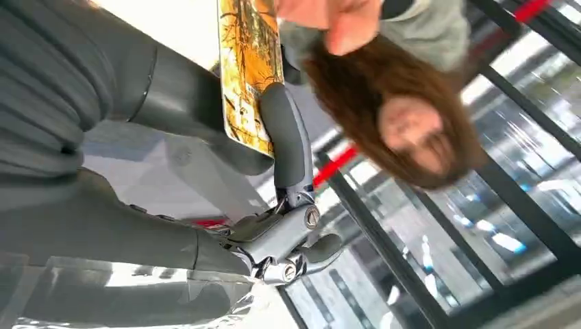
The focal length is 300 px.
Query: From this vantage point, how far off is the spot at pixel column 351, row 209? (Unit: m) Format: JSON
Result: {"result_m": 3.30}
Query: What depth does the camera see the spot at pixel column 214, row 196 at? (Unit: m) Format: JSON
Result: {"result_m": 1.22}
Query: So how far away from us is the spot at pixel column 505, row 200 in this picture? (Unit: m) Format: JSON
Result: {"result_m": 2.77}
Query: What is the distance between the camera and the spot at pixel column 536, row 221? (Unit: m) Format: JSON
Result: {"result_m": 2.67}
